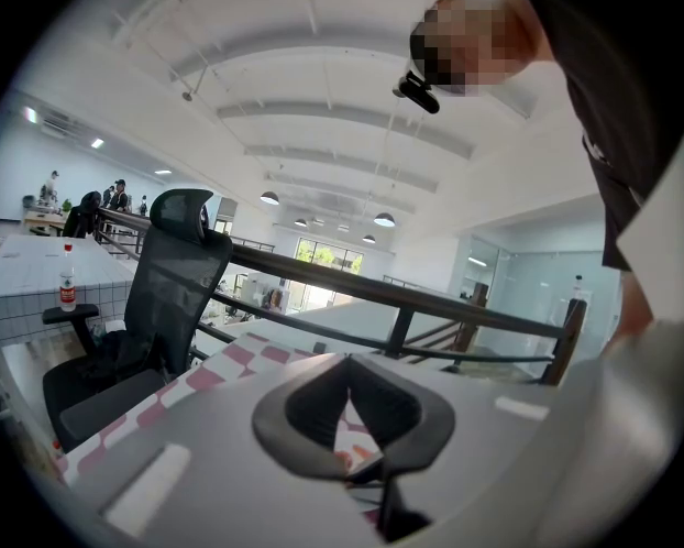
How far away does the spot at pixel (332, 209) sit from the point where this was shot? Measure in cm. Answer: 553.0 centimetres.
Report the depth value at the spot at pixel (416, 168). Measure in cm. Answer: 343.4 centimetres.
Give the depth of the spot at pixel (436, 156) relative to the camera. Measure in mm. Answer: 2765 millimetres.
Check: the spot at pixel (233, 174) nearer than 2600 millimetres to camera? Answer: No.
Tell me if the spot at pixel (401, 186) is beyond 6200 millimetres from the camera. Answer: No.
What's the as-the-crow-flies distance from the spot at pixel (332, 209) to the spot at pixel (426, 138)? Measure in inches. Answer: 146.0 inches.
